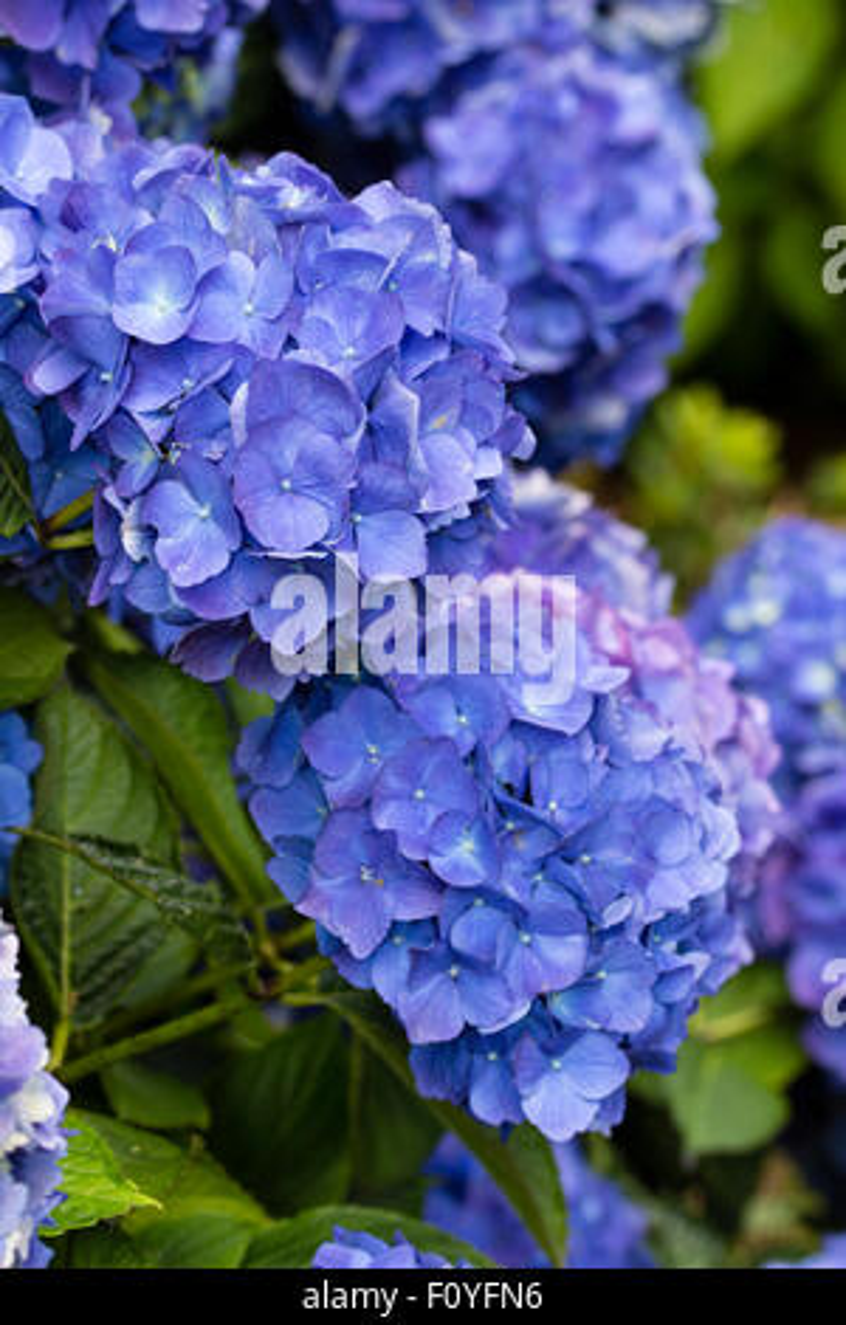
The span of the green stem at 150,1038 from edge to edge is 0.5 cm.
